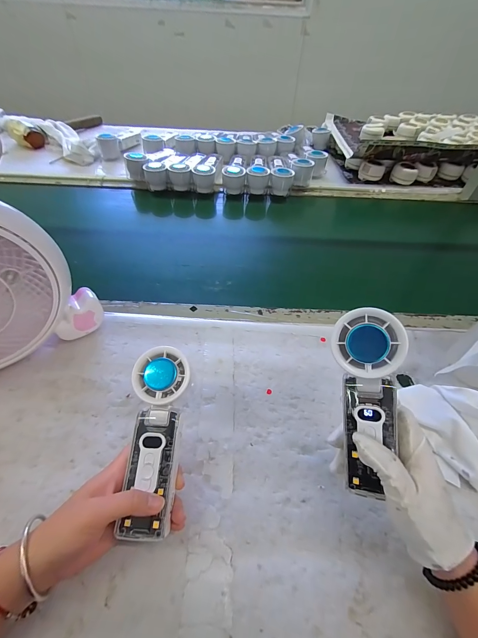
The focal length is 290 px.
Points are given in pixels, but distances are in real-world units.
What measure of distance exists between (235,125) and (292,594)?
2334 mm

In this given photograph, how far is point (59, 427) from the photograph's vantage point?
339mm

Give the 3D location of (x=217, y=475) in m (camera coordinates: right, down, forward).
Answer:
(-0.023, 0.170, 0.314)

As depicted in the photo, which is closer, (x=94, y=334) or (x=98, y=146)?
(x=94, y=334)

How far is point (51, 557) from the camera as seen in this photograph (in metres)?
0.218

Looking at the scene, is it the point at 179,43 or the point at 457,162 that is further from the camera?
the point at 179,43

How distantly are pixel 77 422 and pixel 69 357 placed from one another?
0.101 meters

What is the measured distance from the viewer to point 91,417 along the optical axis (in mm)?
350

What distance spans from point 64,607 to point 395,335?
14.19 inches

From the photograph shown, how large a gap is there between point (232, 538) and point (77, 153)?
3.170 ft

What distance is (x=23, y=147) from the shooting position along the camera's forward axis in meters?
0.874

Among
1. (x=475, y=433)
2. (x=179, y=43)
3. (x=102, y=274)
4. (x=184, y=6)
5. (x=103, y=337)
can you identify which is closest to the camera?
(x=475, y=433)

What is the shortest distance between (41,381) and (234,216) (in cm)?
60.7

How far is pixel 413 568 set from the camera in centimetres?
26.9

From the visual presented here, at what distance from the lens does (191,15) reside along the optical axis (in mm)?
1498

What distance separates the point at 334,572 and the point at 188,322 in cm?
33.9

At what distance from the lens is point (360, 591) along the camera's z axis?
0.846ft

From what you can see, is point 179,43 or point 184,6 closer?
point 184,6

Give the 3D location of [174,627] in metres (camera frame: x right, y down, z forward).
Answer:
(-0.054, 0.258, 0.241)

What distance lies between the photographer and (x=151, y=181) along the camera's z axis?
73.1cm

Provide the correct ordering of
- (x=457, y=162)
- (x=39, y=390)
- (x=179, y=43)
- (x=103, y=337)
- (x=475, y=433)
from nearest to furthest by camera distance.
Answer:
(x=475, y=433), (x=39, y=390), (x=103, y=337), (x=457, y=162), (x=179, y=43)

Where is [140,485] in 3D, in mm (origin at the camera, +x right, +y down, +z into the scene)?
(-86, 146, 252)

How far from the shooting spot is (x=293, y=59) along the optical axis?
1593 mm
